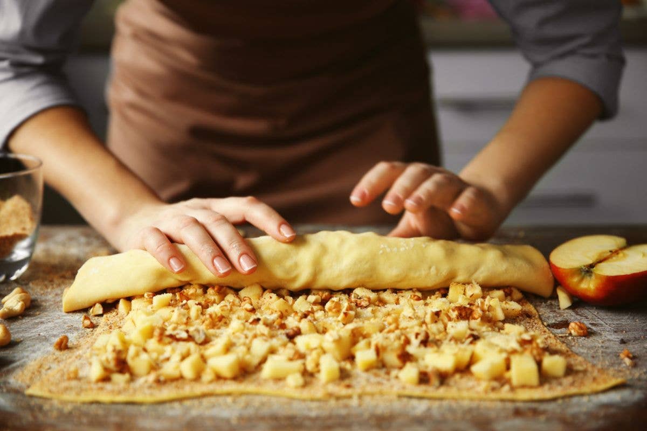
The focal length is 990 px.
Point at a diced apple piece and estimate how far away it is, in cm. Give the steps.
Pixel: (280, 368)
Endpoints: (261, 370), (303, 365)
Size in the image = √((303 − 261)² + (370 − 365)²) = 42 px
Actual size ≈ 2.6 cm
Distance = focal length × actual size / size in the image = 990 × 2.6 / 42 = 61.3 cm
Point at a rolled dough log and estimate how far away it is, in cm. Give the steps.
Pixel: (323, 265)
Endpoints: (74, 281), (544, 262)
Size in the image = √((544 − 74)² + (281 − 262)²) = 470 px
Actual size ≈ 34.4 cm
Distance = focal length × actual size / size in the image = 990 × 34.4 / 470 = 72.5 cm
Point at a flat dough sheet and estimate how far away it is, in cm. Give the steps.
Pixel: (352, 385)
Endpoints: (22, 381), (620, 381)
Size in the image = 620 − 22 = 598 px
Actual size ≈ 36.2 cm
Distance = focal length × actual size / size in the image = 990 × 36.2 / 598 = 59.9 cm
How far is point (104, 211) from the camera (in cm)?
78.4
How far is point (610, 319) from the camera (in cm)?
70.0
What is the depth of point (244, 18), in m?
0.908
